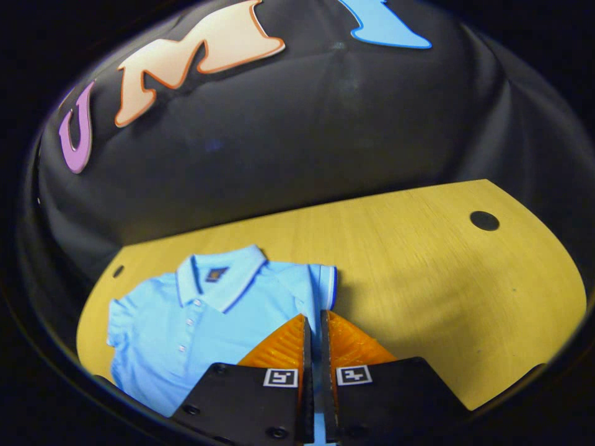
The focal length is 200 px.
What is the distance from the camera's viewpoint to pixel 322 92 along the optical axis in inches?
9.45

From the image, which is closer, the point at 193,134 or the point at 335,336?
the point at 335,336

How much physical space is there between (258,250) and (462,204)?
35.9 centimetres

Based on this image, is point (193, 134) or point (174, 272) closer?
point (193, 134)

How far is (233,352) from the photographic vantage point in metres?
0.163

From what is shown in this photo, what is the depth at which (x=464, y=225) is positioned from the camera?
0.222m

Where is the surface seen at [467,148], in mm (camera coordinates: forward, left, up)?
(293, -377, 199)

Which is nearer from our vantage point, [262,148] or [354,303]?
[354,303]

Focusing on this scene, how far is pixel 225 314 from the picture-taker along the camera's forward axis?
0.693 ft

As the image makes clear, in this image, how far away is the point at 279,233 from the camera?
1.076ft

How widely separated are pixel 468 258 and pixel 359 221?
0.177m

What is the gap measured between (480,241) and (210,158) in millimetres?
453

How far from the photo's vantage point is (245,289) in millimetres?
240

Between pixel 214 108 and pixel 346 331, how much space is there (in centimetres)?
36.1

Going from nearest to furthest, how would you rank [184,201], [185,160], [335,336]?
[335,336]
[185,160]
[184,201]

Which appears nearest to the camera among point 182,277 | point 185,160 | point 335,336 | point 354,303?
point 335,336

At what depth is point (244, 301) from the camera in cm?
22.5

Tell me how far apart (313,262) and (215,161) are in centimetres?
25.2

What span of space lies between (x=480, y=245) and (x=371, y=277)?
0.561 ft

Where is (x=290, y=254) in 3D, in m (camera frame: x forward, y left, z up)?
(0.281, 0.010, -0.051)

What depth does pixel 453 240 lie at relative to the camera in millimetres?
209

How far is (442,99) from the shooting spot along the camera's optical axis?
0.223 metres

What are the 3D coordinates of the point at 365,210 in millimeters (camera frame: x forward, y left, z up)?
(315, -113, 23)
